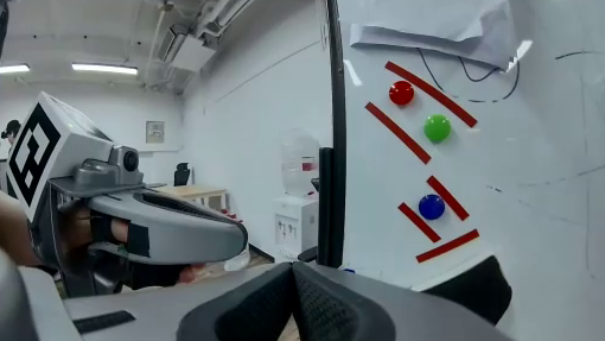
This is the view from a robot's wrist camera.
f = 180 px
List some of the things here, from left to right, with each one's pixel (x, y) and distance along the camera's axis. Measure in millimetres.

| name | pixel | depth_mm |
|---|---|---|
| framed picture | [154, 131] | 3630 |
| black office chair | [182, 175] | 3346 |
| wooden table | [201, 194] | 2231 |
| red tape strip | [382, 117] | 210 |
| red round magnet | [401, 93] | 185 |
| red tape strip | [403, 208] | 199 |
| blue round magnet | [431, 207] | 172 |
| red tape strip | [432, 181] | 177 |
| green round magnet | [437, 127] | 163 |
| red tape strip | [446, 247] | 165 |

